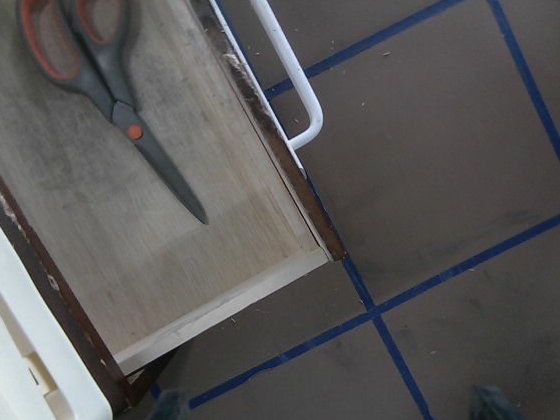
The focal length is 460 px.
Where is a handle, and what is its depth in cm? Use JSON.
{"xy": [60, 58], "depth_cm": 32.7}
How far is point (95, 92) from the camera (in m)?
0.321
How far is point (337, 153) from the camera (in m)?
0.457
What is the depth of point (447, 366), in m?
0.477
